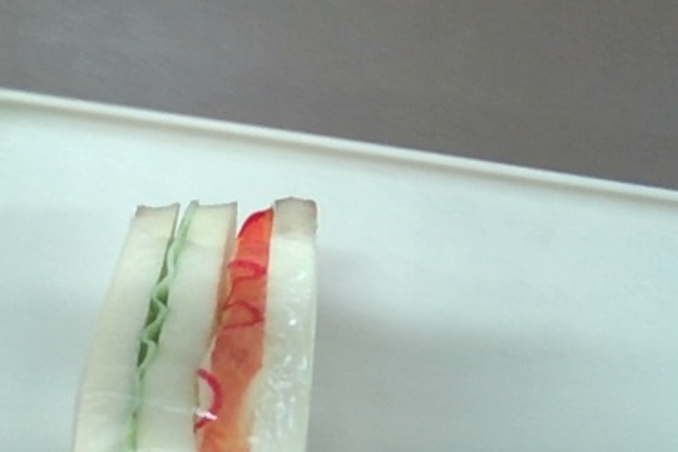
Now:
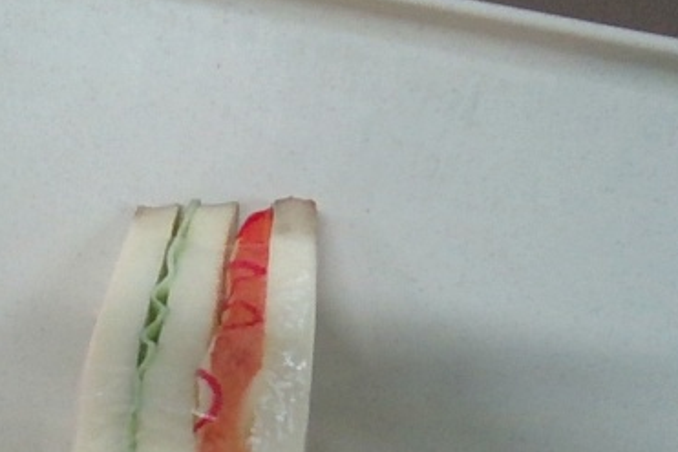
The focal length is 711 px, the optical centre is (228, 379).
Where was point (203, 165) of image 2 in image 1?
[359, 280]
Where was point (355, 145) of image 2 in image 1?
[467, 262]
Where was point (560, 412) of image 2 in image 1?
[612, 441]
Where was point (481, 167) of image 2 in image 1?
[555, 274]
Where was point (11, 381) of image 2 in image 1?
hidden
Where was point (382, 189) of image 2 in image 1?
[486, 292]
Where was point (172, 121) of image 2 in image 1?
[337, 250]
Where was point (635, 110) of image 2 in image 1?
[660, 232]
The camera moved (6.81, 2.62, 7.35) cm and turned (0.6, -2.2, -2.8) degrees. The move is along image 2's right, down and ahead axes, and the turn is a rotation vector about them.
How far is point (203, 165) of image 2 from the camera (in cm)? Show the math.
Match in image 1: (359, 280)
Lens distortion: small
With the camera's turn undone = (359, 280) rotated by (-0.6, 2.2, 2.8) degrees = (392, 294)
Disparity in x = 392 - 203 = 189 px
Pixels from centre = 392 - 228 = 164 px
Depth = (focal length * move right - pixels from centre * move ahead) / disparity = (711 * 6.81 - 164 * 7.35) / 189 = (4841.91 - 1205.4) / 189 = 3636.51 / 189 = 19.2 cm
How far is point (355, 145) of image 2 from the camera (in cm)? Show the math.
Match in image 1: (467, 262)
Lens distortion: small
With the camera's turn undone = (467, 262) rotated by (-0.6, 2.2, 2.8) degrees = (503, 281)
Disparity in x = 503 - 355 = 148 px
Pixels from centre = 503 - 228 = 275 px
Depth = (focal length * move right - pixels from centre * move ahead) / disparity = (711 * 6.81 - 275 * 7.35) / 148 = (4841.91 - 2021.25) / 148 = 2820.66 / 148 = 19.1 cm
